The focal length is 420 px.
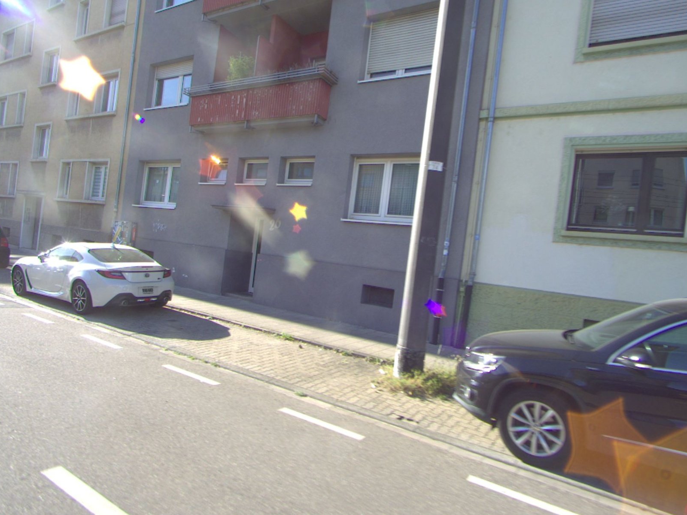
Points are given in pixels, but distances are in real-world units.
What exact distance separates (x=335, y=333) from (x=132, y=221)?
949 cm

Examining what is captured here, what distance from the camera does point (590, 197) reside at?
12.0 m

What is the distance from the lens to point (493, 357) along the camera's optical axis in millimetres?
4165

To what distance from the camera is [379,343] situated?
8.07 metres

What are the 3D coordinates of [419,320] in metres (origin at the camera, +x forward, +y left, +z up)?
(5.73, -1.03, -0.83)

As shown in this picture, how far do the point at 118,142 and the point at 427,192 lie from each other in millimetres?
13665

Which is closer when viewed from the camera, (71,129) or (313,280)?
(313,280)

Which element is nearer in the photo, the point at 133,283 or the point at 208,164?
the point at 133,283

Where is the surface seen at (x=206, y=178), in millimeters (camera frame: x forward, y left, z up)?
(12872, 4129, 2282)

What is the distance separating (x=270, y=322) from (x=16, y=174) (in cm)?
1775

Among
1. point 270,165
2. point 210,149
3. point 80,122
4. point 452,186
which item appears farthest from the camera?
point 80,122

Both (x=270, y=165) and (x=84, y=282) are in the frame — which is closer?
(x=84, y=282)

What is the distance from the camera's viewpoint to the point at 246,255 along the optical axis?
40.9ft

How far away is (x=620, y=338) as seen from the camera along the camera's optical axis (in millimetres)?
3545

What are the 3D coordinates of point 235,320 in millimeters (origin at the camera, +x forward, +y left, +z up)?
(8802, 2257, -1257)

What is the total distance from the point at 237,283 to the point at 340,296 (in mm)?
3963

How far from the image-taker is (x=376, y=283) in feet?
30.3

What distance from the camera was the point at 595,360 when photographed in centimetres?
359

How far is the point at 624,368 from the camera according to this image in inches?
137

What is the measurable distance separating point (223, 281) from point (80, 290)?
4.07 metres

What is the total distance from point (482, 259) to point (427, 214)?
3071 mm

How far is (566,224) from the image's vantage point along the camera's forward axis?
757 cm

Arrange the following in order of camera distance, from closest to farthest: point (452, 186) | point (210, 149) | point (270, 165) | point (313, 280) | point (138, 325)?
point (138, 325), point (452, 186), point (313, 280), point (270, 165), point (210, 149)
